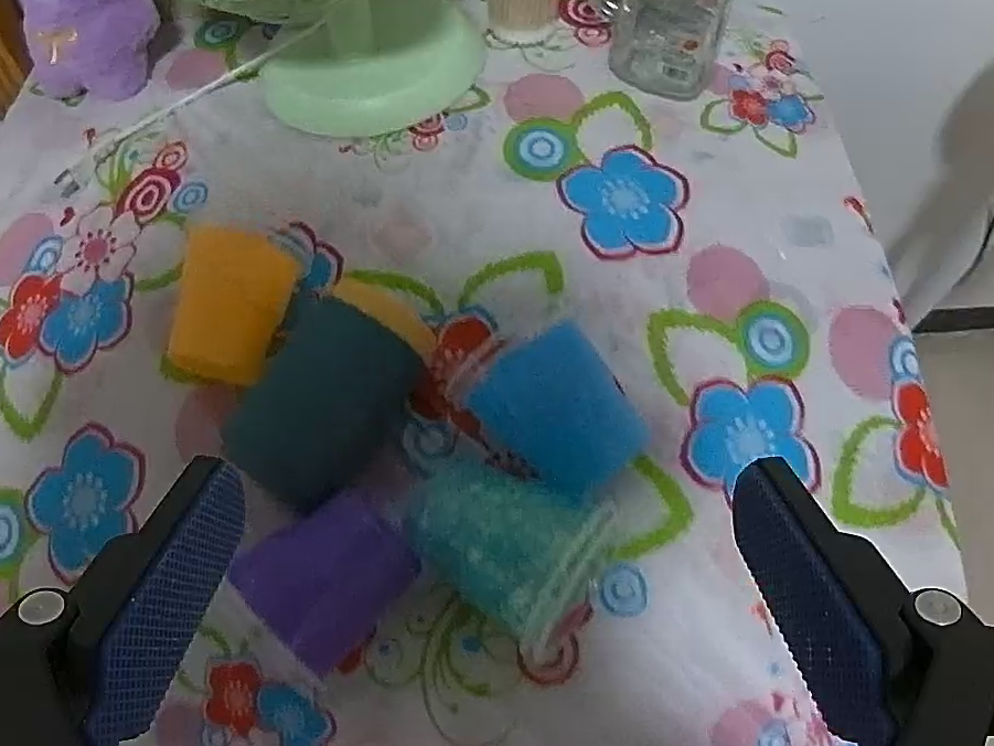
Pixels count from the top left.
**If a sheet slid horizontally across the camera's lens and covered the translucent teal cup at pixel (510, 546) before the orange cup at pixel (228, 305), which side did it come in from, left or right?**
Right

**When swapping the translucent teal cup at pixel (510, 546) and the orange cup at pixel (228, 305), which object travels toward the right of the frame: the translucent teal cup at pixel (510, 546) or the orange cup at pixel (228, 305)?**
The orange cup

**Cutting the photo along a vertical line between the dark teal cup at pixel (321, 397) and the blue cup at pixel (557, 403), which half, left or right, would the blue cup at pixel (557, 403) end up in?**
Right

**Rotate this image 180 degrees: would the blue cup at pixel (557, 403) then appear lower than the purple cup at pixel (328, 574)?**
Yes

